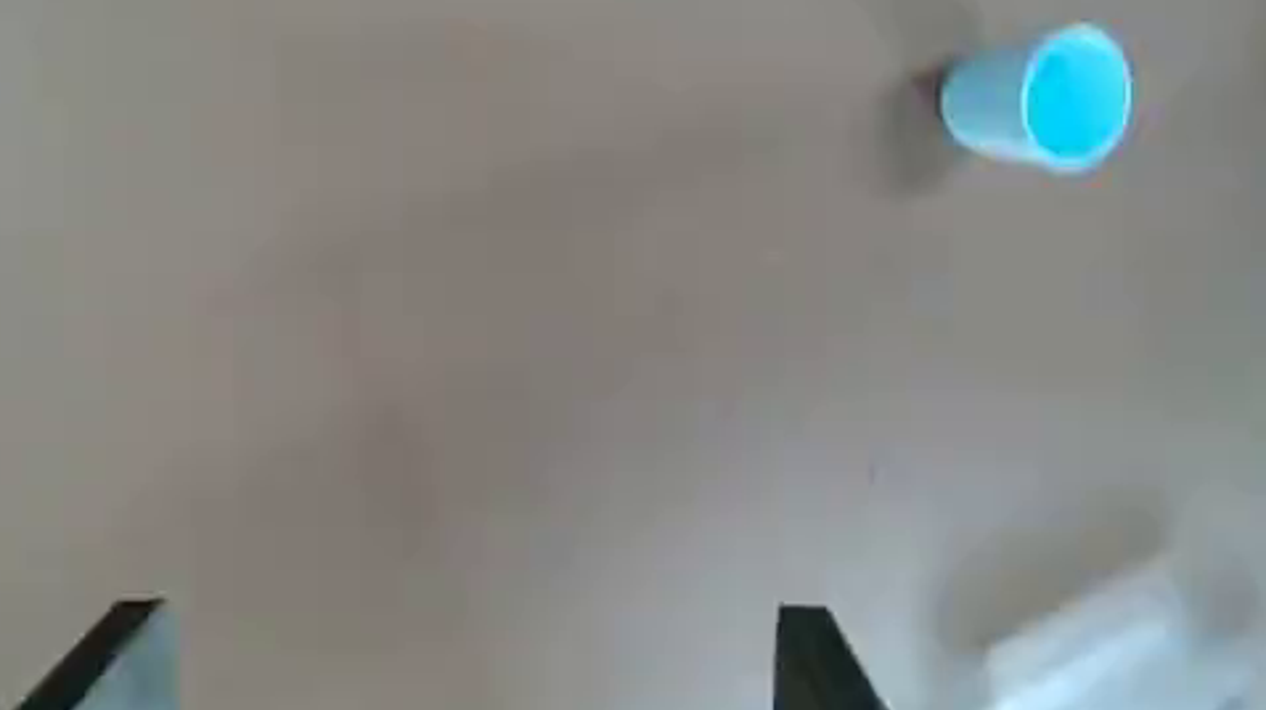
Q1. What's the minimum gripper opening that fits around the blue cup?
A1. 7.3 cm

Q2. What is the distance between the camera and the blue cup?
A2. 61.1 cm

